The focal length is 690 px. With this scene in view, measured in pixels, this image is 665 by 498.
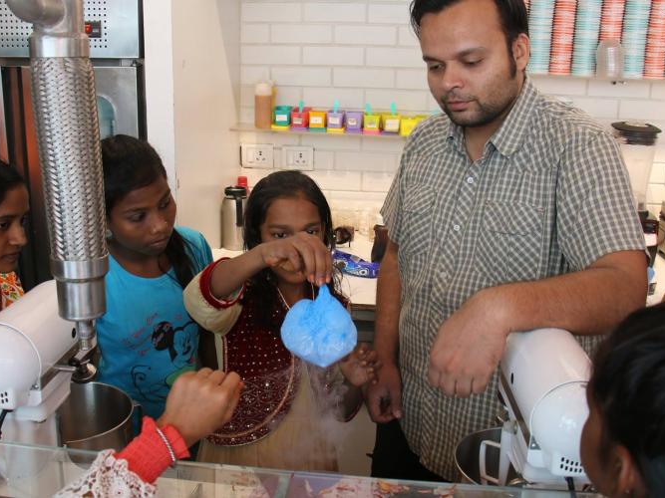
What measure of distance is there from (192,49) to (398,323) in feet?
4.81

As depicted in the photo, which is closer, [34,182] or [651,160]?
[34,182]

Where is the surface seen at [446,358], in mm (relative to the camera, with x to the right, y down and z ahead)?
(170, 164, 1044)

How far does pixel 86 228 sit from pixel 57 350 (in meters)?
0.47

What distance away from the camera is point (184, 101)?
2584 millimetres

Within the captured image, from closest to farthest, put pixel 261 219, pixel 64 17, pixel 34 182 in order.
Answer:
pixel 64 17 < pixel 261 219 < pixel 34 182

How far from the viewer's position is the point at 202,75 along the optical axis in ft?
9.15

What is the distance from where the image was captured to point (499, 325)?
3.34 feet

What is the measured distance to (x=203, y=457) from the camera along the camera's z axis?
57.0 inches

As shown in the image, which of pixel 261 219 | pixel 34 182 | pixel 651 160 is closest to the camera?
pixel 261 219

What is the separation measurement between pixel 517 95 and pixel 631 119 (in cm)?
200

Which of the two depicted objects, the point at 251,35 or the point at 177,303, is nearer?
the point at 177,303

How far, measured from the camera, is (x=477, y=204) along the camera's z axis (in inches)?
60.6

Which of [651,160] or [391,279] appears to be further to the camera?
[651,160]

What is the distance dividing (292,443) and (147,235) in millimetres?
666

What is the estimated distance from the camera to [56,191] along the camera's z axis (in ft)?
2.18

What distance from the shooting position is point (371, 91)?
331cm

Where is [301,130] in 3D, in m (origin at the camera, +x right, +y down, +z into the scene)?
(-0.14, -0.55, 3.23)

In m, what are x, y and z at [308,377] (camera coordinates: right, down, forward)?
(-0.05, 0.28, 1.49)

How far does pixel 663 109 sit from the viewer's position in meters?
3.20

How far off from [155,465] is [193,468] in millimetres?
100

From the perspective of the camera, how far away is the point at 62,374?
1103mm

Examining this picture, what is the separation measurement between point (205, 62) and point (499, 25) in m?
1.63
